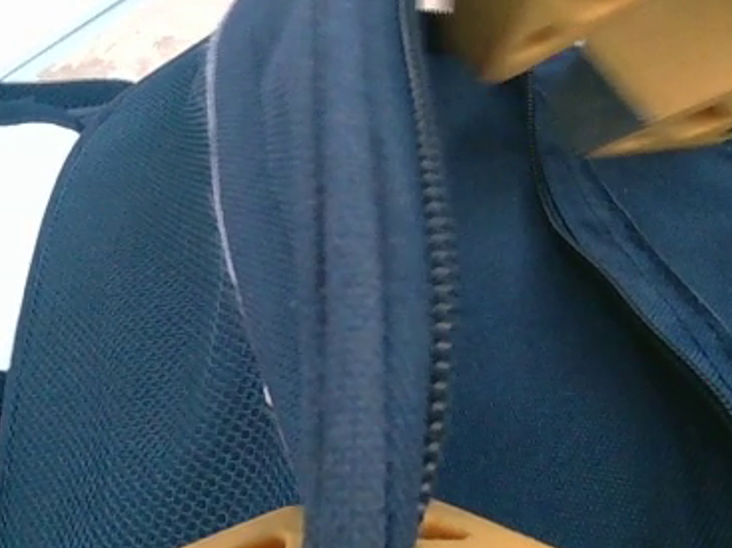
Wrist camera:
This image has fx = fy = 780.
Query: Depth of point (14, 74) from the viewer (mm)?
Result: ~465mm
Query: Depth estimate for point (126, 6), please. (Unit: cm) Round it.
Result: ~50cm
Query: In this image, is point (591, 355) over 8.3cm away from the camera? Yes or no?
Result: yes
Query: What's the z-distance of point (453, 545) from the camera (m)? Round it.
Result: ~0.08m
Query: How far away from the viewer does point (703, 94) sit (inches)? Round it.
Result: ~6in
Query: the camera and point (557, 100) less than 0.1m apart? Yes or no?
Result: no
